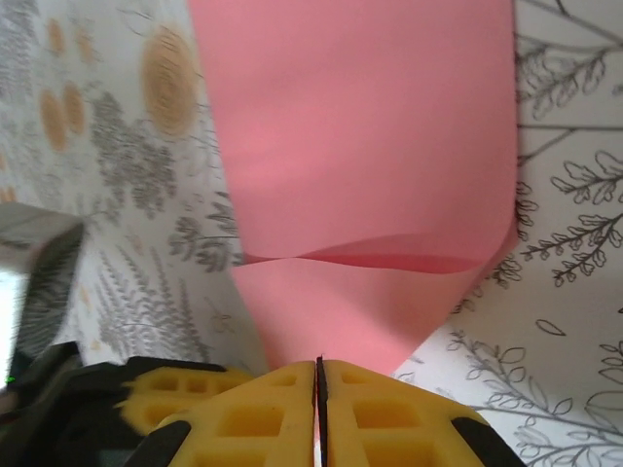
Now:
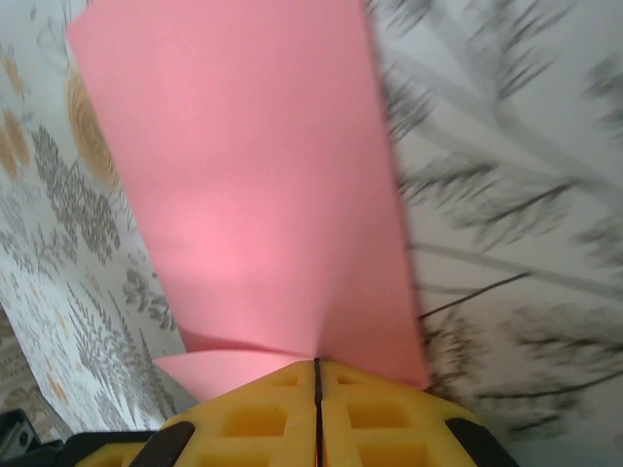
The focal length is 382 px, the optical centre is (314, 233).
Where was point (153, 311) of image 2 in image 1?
[201, 256]
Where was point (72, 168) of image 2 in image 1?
[134, 127]
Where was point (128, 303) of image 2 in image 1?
[173, 254]
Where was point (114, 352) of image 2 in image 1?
[145, 315]
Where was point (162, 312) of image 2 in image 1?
[211, 255]
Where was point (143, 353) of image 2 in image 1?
[181, 306]
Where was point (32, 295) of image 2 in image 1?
hidden
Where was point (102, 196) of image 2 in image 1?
[164, 147]
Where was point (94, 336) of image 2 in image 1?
[124, 302]
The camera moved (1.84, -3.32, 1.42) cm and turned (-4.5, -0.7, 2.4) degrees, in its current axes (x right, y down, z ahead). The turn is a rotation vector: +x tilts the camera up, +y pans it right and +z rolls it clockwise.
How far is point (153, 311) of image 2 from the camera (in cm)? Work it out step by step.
In image 1: (201, 256)
Lens distortion: small
Corrected for the turn = (201, 256) rotated by (4.5, 0.7, -2.4) degrees = (207, 231)
Parallax in y = 231 - 311 = -80 px
Pixels from centre = 231 - 233 = -2 px
Depth = (focal length * move down - pixels from centre * move ahead) / parallax = (382 * (-3.32) - (-2) * 1.42) / (-80) = (-1268.24 - (-2.84)) / (-80) = -1265.4 / (-80) = 15.8 cm
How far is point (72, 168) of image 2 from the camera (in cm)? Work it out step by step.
In image 1: (134, 127)
Lens distortion: small
Corrected for the turn = (134, 127) rotated by (4.5, 0.7, -2.4) degrees = (130, 102)
Parallax in y = 102 - 168 = -66 px
Pixels from centre = 102 - 233 = -131 px
Depth = (focal length * move down - pixels from centre * move ahead) / parallax = (382 * (-3.32) - (-131) * 1.42) / (-66) = (-1268.24 - (-186.02)) / (-66) = -1082.22 / (-66) = 16.4 cm
